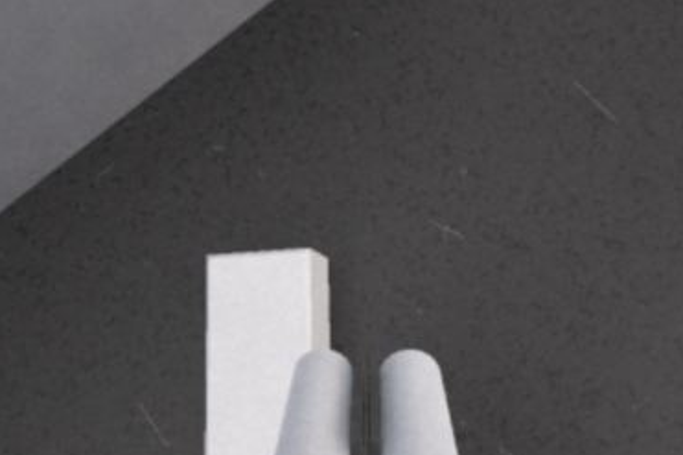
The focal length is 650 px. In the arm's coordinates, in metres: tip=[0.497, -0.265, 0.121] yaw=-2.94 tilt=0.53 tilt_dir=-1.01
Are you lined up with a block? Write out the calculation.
Block: at (254, 369)
Going straight down, the gripper lands at: (420, 377)
Error right in the image ≈ -0.050 m
Error up in the image ≈ 0.003 m
Image right, in the arm's axes = (cos(yaw), sin(yaw)) = (cos(-2.94), sin(-2.94)) = (-0.980, -0.200)
Image up, in the arm's axes = (-sin(yaw), cos(yaw)) = (0.200, -0.980)
Move = error right × image right + error up × image up = -0.050 × (-0.980, -0.200) + 0.003 × (0.200, -0.980) = (0.050, 0.007) m
Goal = tip + move = (0.497, -0.265) + (0.050, 0.007) = (0.547, -0.258) m
Distance to move = √(0.050² + 0.007²) = 0.050 m
Lined up (within 0.02 m)? 0.050 ≥ 0.02, so no
